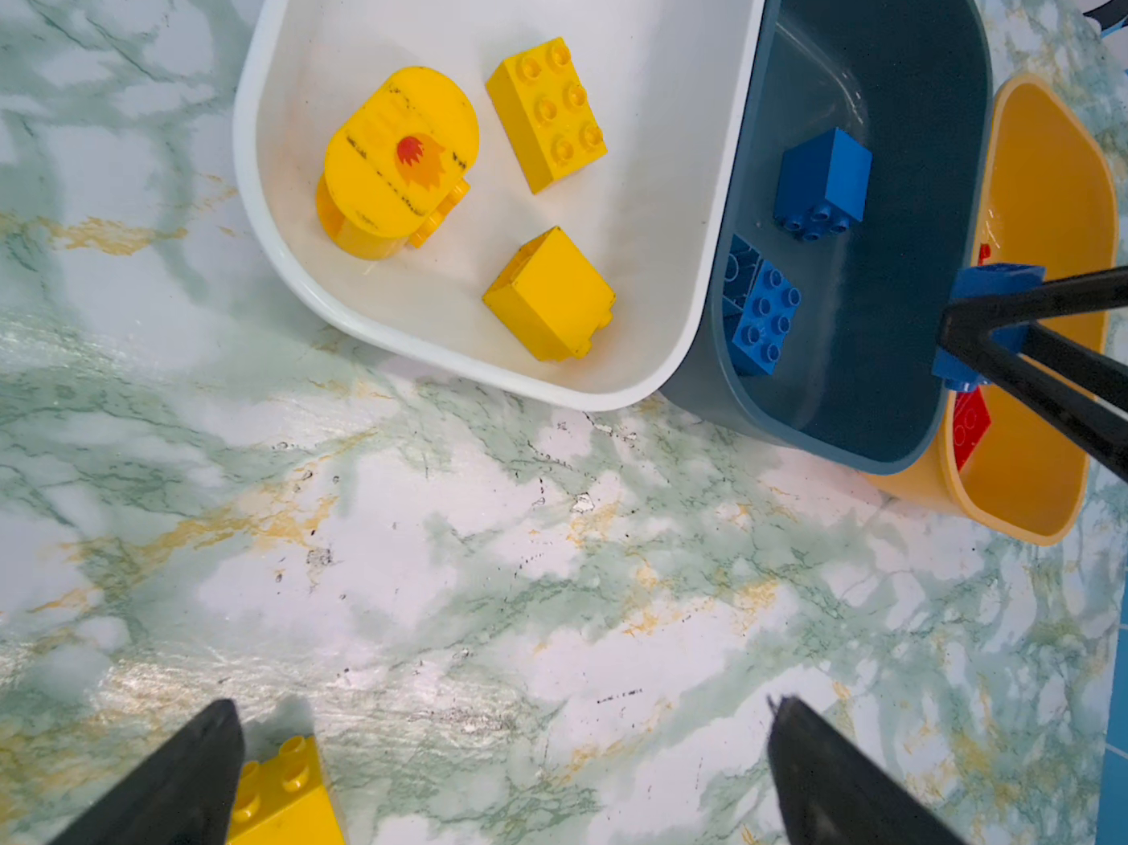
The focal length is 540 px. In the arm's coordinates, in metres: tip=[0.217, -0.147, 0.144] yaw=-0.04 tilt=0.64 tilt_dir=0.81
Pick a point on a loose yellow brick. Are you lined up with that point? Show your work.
Loose yellow brick: pixel (291, 838)
Spot straight below the gripper: (345, 555)
Offset right in the image ≈ -0.024 m
Offset up in the image ≈ -0.078 m
Image right, in the arm's axes = (cos(yaw), sin(yaw)) = (cos(-0.04), sin(-0.04)) = (0.999, -0.040)
Image up, in the arm's axes = (-sin(yaw), cos(yaw)) = (0.040, 0.999)
Move = offset right × image right + offset up × image up = -0.024 × (0.999, -0.040) + (-0.078) × (0.040, 0.999) = (-0.027, -0.077) m
Target = tip + move = (0.217, -0.147) + (-0.027, -0.077) = (0.190, -0.224) m
Distance to move = √((-0.027)² + (-0.077)²) = 0.082 m
Lined up (within 0.02 m)? 0.082 ≥ 0.02, so no
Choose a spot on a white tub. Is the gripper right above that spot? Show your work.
White tub: pixel (659, 121)
Spot straight below the gripper: (345, 555)
Offset right in the image ≈ 0.136 m
Offset up in the image ≈ 0.179 m
Image right, in the arm's axes = (cos(yaw), sin(yaw)) = (cos(-0.04), sin(-0.04)) = (0.999, -0.040)
Image up, in the arm's axes = (-sin(yaw), cos(yaw)) = (0.040, 0.999)
Move = offset right × image right + offset up × image up = 0.136 × (0.999, -0.040) + 0.179 × (0.040, 0.999) = (0.143, 0.173) m
Target = tip + move = (0.217, -0.147) + (0.143, 0.173) = (0.360, 0.026) m
Distance to move = √(0.143² + 0.173²) = 0.224 m
Lined up (within 0.02 m)? 0.224 ≥ 0.02, so no
